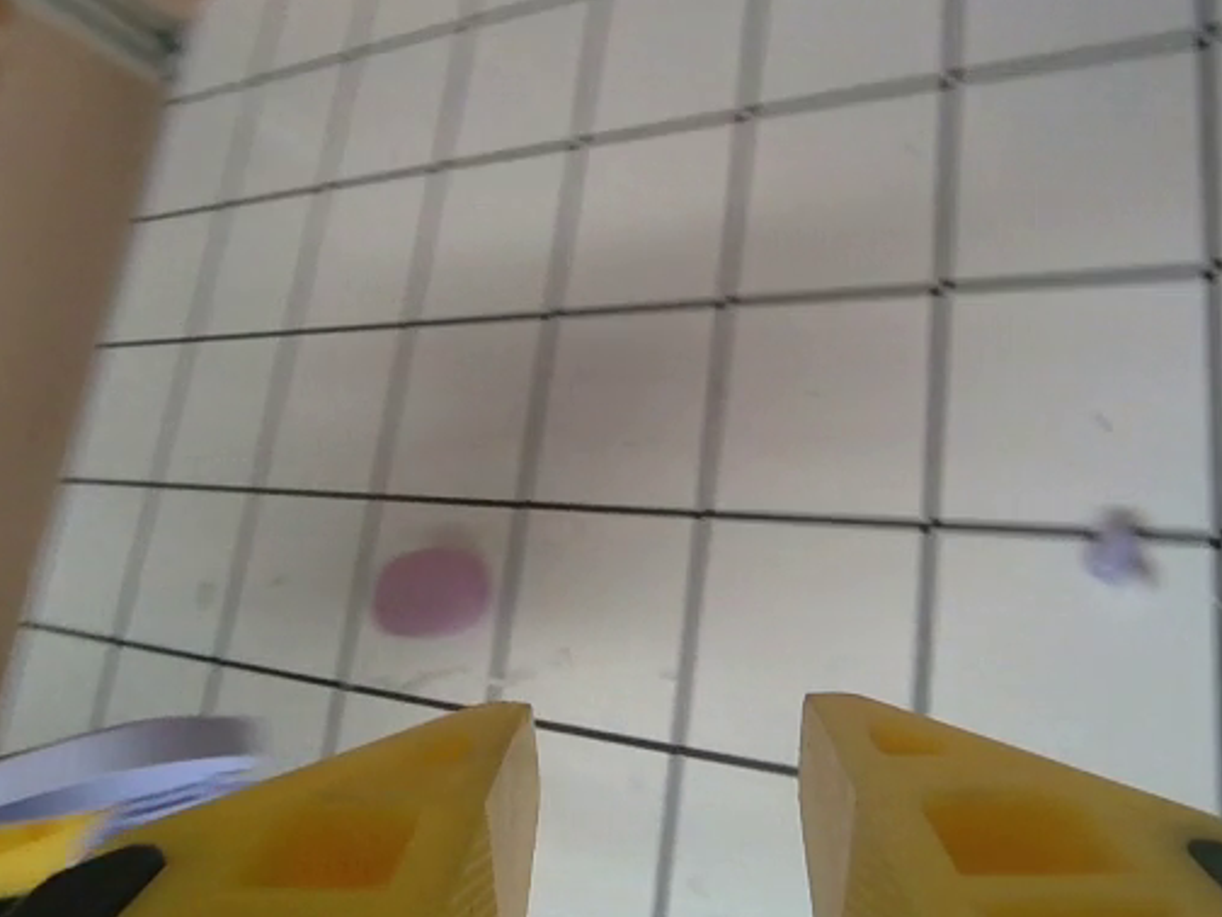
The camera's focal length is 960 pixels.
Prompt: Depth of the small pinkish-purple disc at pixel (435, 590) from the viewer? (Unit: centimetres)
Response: 45.8

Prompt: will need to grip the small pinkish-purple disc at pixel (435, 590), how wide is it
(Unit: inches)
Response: 1.6

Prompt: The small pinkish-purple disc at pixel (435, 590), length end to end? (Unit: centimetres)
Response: 5.8

